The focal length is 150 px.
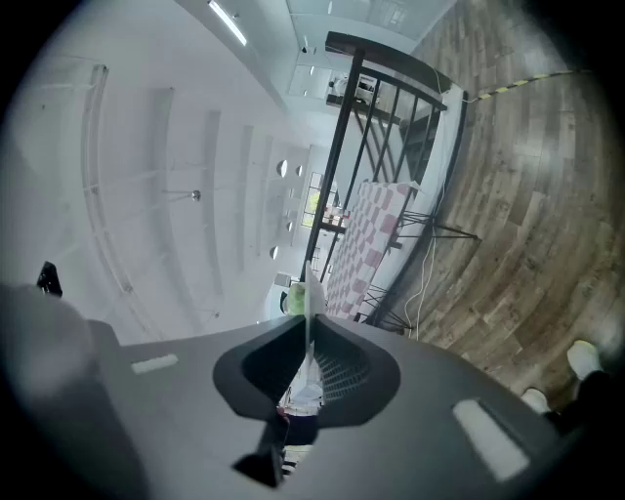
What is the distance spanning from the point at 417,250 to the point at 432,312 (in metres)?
0.608

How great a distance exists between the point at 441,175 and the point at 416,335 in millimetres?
1419

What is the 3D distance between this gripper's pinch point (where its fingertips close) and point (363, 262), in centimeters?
68.1

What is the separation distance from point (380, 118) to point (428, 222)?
7.168 ft

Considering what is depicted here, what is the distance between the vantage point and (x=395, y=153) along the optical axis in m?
2.186

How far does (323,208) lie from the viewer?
129.8 cm

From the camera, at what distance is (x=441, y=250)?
39.46 inches

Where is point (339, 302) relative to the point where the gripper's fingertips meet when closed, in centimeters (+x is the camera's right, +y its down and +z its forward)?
(18.7, 33.2, 87.6)

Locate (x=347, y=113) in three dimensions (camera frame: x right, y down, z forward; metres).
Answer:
(0.269, -1.063, 0.932)

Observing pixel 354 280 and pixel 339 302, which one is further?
pixel 339 302

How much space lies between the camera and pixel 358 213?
3.318ft

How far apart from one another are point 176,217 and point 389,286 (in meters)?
4.012

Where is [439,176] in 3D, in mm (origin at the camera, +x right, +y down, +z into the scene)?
(1115, -623, 996)

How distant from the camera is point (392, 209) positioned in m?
0.581

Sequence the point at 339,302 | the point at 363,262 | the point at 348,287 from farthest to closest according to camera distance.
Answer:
the point at 339,302 > the point at 348,287 > the point at 363,262

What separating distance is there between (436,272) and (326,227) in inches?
41.36

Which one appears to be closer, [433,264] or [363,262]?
[363,262]

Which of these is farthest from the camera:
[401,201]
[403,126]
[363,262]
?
[403,126]

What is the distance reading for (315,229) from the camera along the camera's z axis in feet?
4.564

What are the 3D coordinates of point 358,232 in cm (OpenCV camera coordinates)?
(28.9, -8.9, 91.5)

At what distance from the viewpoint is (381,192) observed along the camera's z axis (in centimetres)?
68.2

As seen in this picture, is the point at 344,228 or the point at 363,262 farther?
the point at 344,228

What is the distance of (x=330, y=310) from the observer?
45.22 inches

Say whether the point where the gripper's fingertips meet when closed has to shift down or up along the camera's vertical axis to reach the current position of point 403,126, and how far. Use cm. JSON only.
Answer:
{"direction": "up", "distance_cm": 207.9}

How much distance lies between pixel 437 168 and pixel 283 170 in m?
4.227

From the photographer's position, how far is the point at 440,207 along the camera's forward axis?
1063mm
